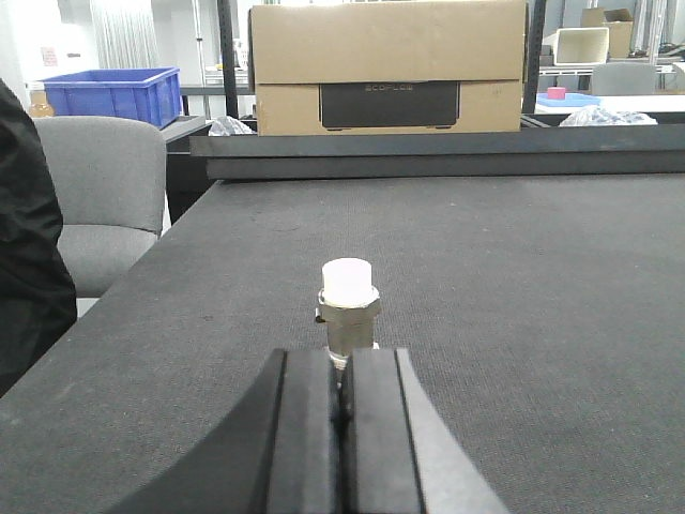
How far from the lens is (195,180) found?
141.6cm

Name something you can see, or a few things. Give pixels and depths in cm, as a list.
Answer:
- grey chair (102, 197): 122.1 cm

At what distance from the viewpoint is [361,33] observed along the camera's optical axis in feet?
2.980

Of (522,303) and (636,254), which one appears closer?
(522,303)

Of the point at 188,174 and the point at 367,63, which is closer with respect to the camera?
the point at 367,63

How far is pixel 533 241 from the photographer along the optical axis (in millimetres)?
644

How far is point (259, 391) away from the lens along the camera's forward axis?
89 millimetres

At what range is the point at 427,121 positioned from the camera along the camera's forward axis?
94.9 centimetres

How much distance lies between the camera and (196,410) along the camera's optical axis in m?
0.363

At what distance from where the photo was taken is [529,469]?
0.994ft

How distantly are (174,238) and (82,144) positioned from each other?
2.132 ft

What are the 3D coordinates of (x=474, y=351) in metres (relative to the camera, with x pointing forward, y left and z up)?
(0.420, -0.114, -0.093)

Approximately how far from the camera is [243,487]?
2.65 inches

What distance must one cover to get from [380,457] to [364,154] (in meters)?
0.887

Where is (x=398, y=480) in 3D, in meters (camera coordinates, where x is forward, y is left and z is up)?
(0.069, -0.009, -0.032)

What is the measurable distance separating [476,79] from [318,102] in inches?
11.03

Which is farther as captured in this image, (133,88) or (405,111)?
(133,88)

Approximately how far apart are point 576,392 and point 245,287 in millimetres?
319
